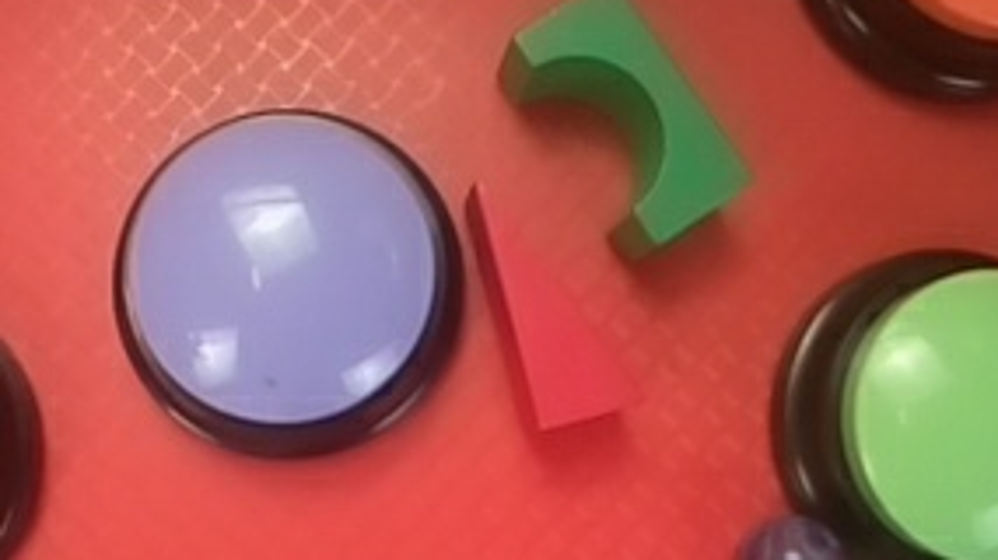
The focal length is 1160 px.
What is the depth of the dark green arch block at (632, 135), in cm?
27.6
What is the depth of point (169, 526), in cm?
29.7
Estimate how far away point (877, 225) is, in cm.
30.3
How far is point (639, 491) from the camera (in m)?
0.298
